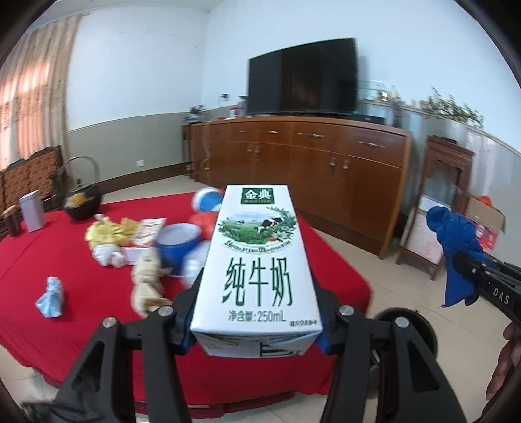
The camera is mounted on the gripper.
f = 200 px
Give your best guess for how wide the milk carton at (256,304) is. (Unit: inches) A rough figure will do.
I'd put it at 2 in.
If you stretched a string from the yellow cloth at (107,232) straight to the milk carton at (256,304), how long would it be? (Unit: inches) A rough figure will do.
Close to 14 in.
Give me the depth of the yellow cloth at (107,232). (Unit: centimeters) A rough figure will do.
About 30 cm.
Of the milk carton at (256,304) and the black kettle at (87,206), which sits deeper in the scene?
The black kettle, I'd say.
